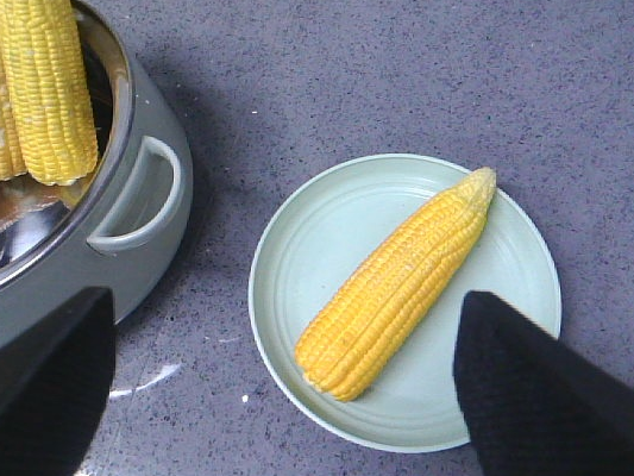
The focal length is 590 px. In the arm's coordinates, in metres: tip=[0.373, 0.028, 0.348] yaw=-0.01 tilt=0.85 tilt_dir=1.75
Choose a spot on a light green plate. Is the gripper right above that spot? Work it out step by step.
Light green plate: at (339, 215)
Spot straight below the gripper: (366, 429)
Error right in the picture ≈ -0.014 m
Error up in the picture ≈ 0.143 m
Picture right, in the arm's axes = (cos(yaw), sin(yaw)) = (cos(-0.01), sin(-0.01)) = (1.000, -0.010)
Picture up, in the arm's axes = (-sin(yaw), cos(yaw)) = (0.010, 1.000)
Move = error right * picture right + error up * picture up = -0.014 * (1.000, -0.010) + 0.143 * (0.010, 1.000) = (-0.013, 0.143) m
Target = tip + move = (0.373, 0.028) + (-0.013, 0.143) = (0.360, 0.171) m
Distance to move = sqrt((-0.013)^2 + 0.143^2) = 0.144 m
Lined up (within 0.02 m)? 0.144 >= 0.02, so no
